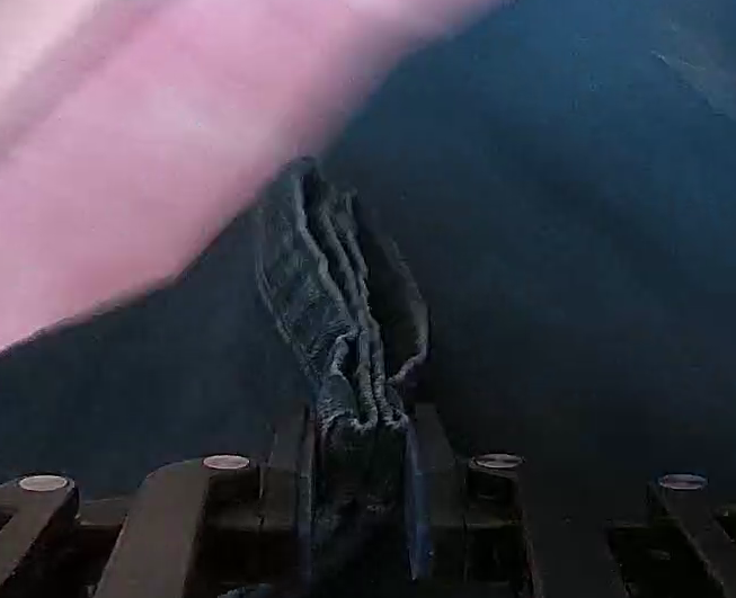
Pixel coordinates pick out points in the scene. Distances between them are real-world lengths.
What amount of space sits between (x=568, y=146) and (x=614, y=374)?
73 mm

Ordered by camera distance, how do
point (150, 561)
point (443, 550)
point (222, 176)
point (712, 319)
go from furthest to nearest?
1. point (222, 176)
2. point (712, 319)
3. point (443, 550)
4. point (150, 561)

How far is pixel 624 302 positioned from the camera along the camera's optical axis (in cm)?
19.0

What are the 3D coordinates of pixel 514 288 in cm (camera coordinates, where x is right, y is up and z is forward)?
(3.7, 0.2, 21.1)

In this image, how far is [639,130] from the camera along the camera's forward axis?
212mm

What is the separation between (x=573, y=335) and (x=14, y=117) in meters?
0.664

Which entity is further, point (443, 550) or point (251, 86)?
point (251, 86)

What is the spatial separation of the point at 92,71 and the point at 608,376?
0.623 meters

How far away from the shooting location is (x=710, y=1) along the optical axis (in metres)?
0.217

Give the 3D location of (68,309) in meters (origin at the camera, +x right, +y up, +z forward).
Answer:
(-0.161, -0.007, 0.435)

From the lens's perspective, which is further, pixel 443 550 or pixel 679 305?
pixel 679 305

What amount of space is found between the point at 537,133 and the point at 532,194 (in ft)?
0.073

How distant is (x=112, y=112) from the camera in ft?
1.948

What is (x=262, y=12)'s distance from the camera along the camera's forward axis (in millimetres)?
527

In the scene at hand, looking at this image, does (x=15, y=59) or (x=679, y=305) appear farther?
(x=15, y=59)

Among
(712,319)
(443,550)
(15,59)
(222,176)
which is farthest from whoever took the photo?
(15,59)

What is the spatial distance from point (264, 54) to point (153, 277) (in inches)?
6.42

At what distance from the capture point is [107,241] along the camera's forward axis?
45.3cm

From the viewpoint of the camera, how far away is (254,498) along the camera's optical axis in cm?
9.9

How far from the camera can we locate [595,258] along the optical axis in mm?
202

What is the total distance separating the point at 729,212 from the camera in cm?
18.2

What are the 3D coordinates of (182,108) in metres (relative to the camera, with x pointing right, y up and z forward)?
(-0.116, 0.118, 0.508)

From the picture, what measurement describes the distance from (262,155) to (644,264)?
0.249 metres
